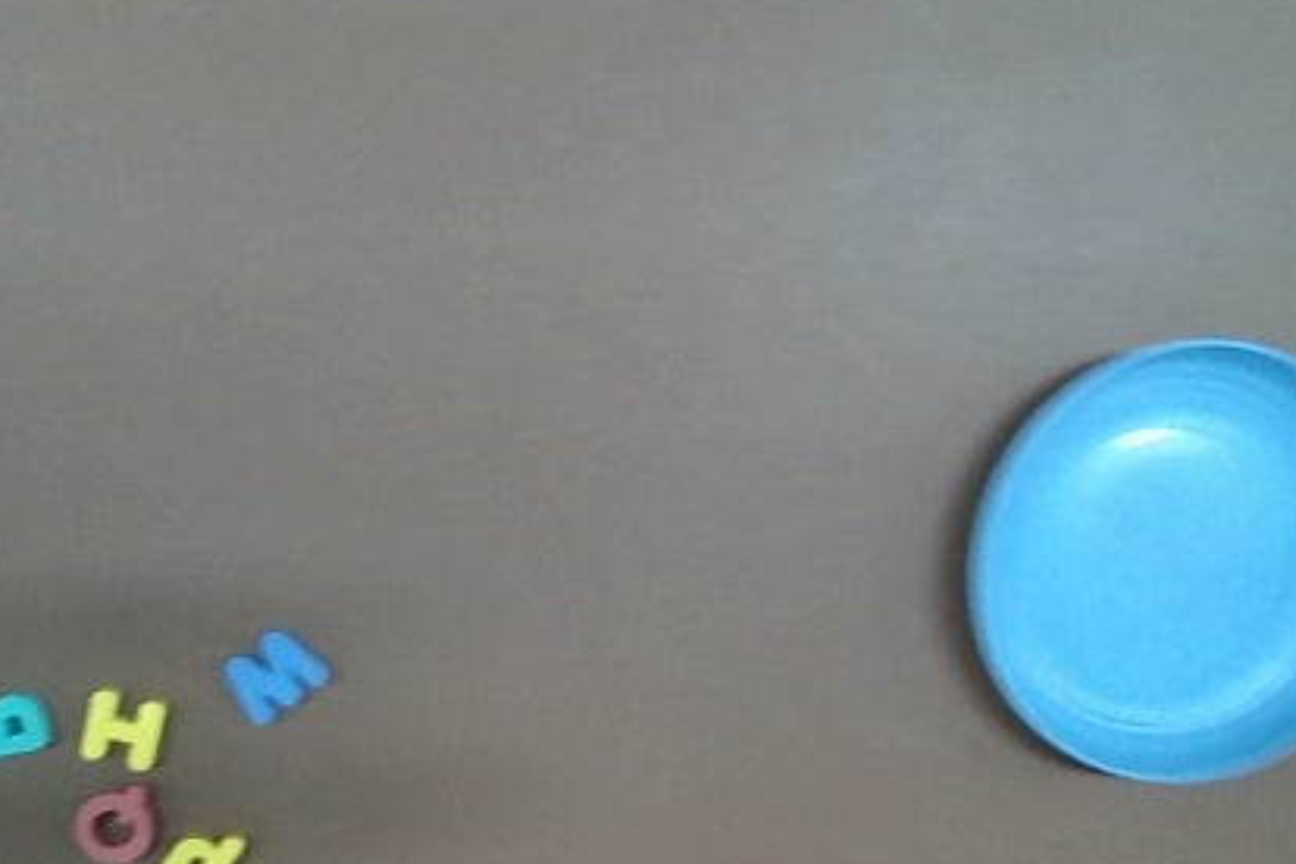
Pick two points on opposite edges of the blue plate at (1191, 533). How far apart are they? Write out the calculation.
True size: about 19.7 cm
Edges: (1191, 342), (1191, 781)
Apparent size = 781 - 342 = 439 px
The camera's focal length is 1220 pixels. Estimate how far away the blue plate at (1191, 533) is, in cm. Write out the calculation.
Depth = focal length * true size / apparent size = 1220 * 19.7 / 439 = 54.7 cm
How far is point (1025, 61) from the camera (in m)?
0.513
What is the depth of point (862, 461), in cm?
53.5
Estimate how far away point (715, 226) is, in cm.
51.4
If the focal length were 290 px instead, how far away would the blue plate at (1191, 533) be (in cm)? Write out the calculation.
Depth = focal length * true size / apparent size = 290 * 19.7 / 439 = 13.0 cm
